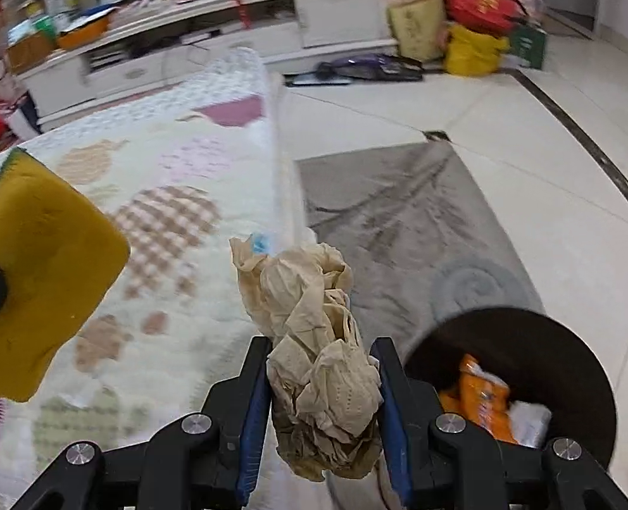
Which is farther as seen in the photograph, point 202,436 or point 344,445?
point 344,445

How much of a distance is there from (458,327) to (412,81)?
5.058ft

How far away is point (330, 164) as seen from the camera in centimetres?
120.3

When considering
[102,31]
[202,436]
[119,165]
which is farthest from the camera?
[102,31]

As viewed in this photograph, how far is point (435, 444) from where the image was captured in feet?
0.237

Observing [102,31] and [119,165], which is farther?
[102,31]

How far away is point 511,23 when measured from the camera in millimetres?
1337

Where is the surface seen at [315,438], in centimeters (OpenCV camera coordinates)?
(0.0, 4.9, 9.6)

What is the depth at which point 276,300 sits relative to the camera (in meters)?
0.111

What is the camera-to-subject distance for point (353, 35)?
5.147 ft

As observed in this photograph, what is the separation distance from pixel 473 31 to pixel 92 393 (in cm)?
183.6

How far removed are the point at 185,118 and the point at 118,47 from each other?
1.609 metres

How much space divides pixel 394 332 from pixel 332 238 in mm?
308

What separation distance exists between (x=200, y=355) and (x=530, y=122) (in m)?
1.498

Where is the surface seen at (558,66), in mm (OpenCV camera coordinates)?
(1361, -1046, 1681)

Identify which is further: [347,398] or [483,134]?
[483,134]

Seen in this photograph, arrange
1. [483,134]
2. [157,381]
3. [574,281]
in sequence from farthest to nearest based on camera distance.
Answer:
[483,134], [574,281], [157,381]

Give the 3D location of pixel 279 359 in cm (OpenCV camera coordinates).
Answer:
(-0.9, 2.8, 10.2)

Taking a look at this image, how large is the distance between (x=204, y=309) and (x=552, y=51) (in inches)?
101.26

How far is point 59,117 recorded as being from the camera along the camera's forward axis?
5.566 ft

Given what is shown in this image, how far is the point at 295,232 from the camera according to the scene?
317 mm

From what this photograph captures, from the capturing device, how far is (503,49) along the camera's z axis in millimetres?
1461

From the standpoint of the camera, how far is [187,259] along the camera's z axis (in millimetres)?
297
